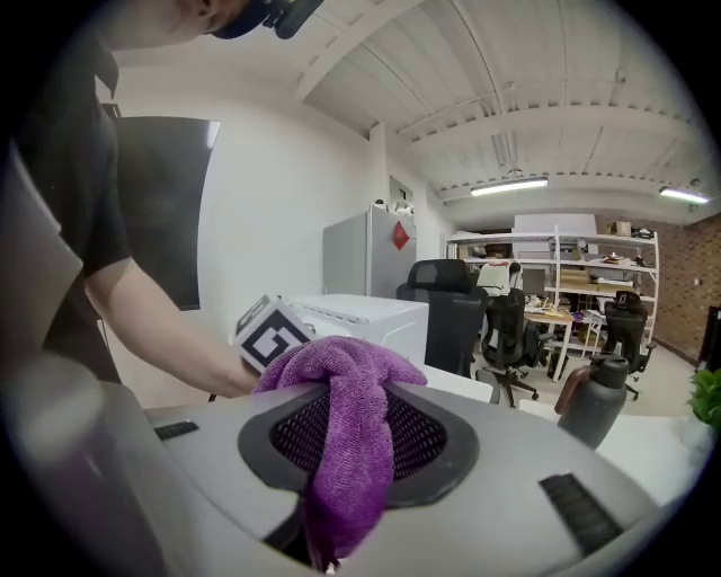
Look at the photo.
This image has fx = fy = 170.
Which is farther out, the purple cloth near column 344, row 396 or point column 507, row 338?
I'd go with point column 507, row 338.
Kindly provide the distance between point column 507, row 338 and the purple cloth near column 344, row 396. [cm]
I'd say 166 cm.
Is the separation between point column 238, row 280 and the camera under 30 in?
no
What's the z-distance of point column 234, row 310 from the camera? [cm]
Maybe 92 cm.
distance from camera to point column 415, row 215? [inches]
Roughly 74 in.
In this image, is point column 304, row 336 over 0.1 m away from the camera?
yes
